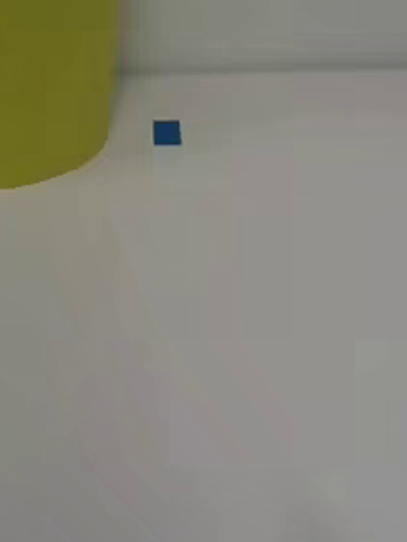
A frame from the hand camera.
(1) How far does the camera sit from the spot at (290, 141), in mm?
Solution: 520
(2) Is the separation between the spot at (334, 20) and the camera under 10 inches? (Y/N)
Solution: N.
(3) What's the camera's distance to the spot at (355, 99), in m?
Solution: 0.575
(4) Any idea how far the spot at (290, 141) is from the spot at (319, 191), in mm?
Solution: 68
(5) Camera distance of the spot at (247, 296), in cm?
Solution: 38.7
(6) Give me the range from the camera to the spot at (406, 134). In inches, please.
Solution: 20.9
